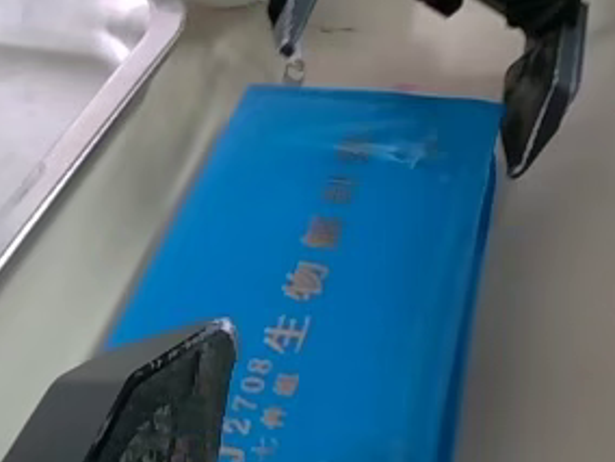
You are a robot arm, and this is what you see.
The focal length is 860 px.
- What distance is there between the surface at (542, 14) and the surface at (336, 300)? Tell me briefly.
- Just about 12.7 centimeters.
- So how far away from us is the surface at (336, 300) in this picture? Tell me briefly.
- 20.9 centimeters or so.
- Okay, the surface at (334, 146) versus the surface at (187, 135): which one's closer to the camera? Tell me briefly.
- The surface at (334, 146) sits closer.
